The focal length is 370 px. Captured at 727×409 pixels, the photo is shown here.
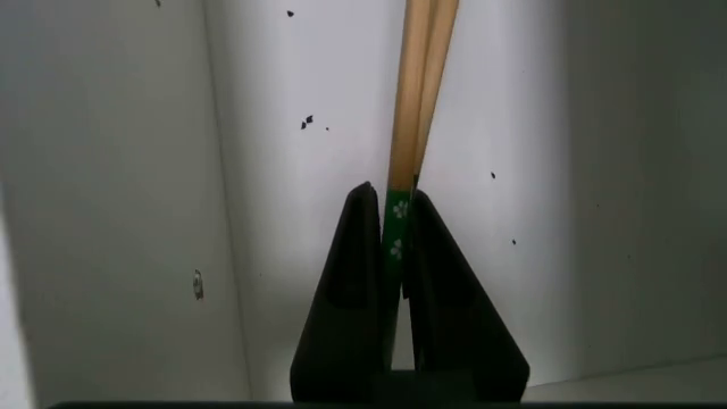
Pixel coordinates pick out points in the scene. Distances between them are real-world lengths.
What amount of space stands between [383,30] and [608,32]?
0.119 m

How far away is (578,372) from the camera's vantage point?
0.207 meters

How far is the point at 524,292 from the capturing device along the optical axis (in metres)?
0.201

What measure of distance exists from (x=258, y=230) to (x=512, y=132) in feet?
0.471

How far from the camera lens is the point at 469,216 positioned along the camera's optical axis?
197 mm

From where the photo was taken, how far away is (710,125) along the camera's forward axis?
0.648 feet

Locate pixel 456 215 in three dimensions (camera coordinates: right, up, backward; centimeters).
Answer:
(5.1, -0.6, -19.6)

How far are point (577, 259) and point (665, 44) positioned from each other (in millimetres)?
123

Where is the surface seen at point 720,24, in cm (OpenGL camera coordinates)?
(18.9, 9.4, -19.3)

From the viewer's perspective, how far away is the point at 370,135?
0.189 metres

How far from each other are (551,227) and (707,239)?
0.087 m

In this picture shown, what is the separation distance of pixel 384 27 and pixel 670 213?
184 millimetres

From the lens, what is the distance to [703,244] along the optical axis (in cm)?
20.1

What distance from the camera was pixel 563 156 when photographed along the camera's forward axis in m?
0.197

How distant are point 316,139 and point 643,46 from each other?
18.0 cm

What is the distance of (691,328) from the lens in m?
0.206

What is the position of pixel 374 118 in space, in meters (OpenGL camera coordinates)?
(0.007, 0.043, -0.189)

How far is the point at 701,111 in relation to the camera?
0.197 metres
